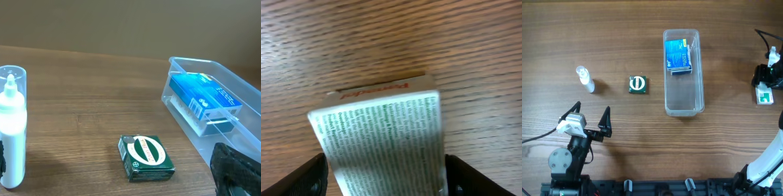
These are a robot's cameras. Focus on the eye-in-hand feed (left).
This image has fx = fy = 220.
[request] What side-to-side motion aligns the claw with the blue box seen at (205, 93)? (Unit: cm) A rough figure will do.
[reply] right: 17
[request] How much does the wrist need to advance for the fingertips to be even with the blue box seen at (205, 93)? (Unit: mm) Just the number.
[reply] 263
